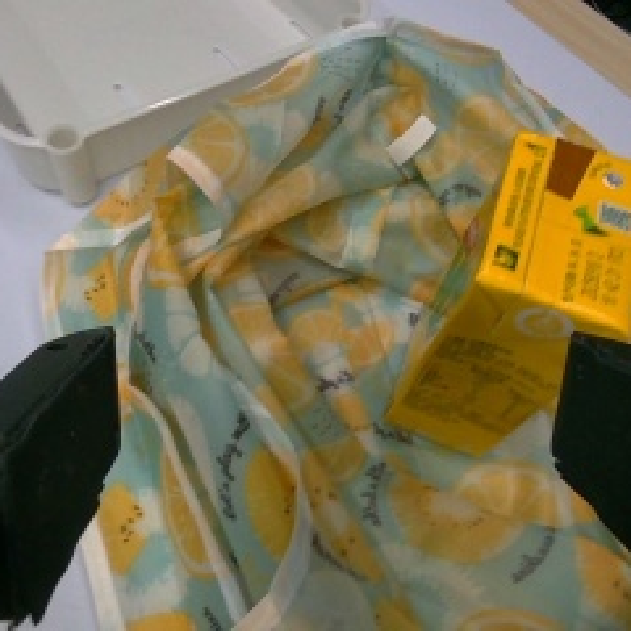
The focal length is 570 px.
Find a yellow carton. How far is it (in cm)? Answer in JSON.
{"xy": [537, 282], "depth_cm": 14.5}
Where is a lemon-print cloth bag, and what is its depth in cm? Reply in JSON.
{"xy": [290, 519], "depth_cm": 16.2}
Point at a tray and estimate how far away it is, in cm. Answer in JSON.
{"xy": [90, 72], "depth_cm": 31.9}
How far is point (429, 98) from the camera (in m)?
0.26
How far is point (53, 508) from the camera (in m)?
0.07
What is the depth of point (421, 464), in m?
0.23
